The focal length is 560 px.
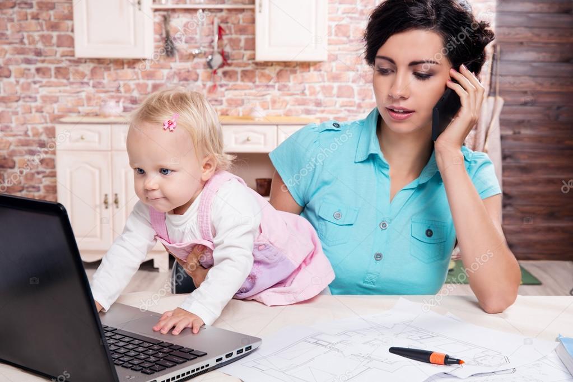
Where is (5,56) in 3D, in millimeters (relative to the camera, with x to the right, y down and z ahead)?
(-2110, -1011, 4215)

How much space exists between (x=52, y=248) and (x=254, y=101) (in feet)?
11.8

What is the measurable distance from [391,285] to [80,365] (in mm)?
852

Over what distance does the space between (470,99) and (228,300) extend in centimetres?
74

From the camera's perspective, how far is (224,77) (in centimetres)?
418

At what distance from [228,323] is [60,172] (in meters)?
3.02

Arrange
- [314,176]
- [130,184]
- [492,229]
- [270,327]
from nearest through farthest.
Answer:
[270,327]
[492,229]
[314,176]
[130,184]

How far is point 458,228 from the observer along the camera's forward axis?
126 centimetres

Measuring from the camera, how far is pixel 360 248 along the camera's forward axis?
1424 mm

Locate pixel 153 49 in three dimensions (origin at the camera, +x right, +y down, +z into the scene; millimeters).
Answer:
(-979, -1047, 4141)

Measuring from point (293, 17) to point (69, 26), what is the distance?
1.71 metres

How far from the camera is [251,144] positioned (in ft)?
11.9

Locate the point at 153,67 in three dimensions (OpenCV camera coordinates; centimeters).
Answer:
(-98, -91, 415)

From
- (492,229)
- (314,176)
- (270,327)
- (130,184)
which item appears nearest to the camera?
(270,327)

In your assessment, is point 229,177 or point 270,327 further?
point 229,177

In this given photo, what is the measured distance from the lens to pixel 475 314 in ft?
3.71

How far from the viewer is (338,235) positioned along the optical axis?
4.76 feet

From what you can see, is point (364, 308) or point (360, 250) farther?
point (360, 250)

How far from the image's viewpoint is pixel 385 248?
4.65 feet

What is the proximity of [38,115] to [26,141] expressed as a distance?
0.22 metres

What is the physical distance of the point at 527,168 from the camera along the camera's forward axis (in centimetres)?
416

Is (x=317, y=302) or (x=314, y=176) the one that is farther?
(x=314, y=176)

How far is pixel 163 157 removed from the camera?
3.79 ft
